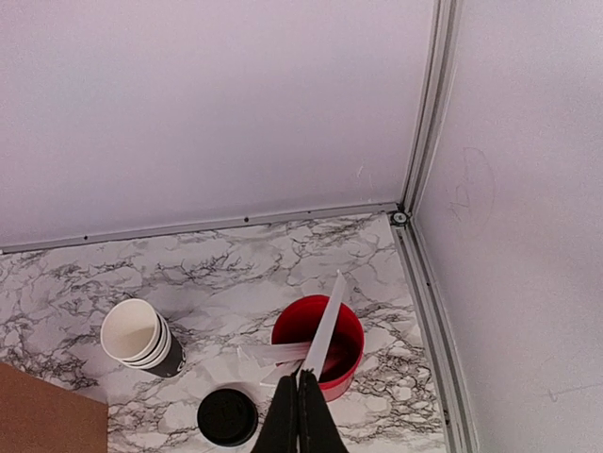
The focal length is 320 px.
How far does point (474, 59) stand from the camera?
0.347 metres

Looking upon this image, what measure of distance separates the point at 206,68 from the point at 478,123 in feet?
1.281

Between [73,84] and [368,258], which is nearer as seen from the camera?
[73,84]

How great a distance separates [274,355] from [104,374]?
373mm

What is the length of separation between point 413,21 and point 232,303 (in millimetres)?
534

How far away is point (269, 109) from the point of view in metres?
0.493

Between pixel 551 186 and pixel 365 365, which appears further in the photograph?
pixel 365 365

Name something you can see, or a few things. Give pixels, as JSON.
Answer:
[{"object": "white stick", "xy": [325, 324]}]

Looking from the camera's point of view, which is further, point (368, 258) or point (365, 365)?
point (368, 258)

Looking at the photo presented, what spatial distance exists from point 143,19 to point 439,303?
0.671 metres

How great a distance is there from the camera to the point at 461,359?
1.563 feet

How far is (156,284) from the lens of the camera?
1.893 ft

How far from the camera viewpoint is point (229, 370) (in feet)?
1.532

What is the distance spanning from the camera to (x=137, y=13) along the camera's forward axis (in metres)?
0.346

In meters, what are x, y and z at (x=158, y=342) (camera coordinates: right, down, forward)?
(-0.172, 0.151, 0.373)

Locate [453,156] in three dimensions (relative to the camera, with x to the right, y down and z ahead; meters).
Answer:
(0.255, -0.107, 0.467)

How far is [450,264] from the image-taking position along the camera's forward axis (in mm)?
515

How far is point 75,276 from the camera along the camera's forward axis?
600 millimetres
